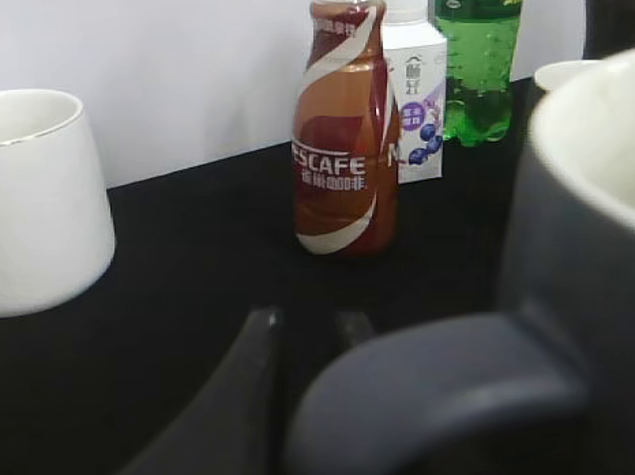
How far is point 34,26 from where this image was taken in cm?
37.3

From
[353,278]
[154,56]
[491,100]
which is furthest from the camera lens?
[491,100]

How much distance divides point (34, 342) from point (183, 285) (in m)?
0.07

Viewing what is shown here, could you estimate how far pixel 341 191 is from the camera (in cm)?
33.2

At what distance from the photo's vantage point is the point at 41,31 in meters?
0.38

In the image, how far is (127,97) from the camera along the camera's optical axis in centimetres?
41.9

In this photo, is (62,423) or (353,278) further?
(353,278)

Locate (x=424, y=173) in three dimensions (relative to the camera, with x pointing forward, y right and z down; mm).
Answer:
(440, 70, -42)

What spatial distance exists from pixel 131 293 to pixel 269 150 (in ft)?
0.62

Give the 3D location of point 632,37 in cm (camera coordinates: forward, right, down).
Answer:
(45.5, 21.3, -13.6)

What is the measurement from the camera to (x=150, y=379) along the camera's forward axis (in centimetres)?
28.2

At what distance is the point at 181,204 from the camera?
41.6 cm

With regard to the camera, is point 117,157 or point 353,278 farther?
point 117,157

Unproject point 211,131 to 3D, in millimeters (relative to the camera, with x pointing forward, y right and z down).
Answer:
(463, -74, -74)

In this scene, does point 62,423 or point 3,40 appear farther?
point 3,40

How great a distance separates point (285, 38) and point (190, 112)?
87mm

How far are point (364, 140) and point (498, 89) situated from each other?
20.6 cm

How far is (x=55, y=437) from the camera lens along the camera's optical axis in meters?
0.26

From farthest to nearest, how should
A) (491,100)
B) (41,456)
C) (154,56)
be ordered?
1. (491,100)
2. (154,56)
3. (41,456)

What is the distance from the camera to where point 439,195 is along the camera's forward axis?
42.5cm

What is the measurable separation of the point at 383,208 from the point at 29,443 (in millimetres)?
190

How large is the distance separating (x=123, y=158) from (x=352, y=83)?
188 millimetres

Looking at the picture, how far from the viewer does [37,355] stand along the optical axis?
0.970 ft
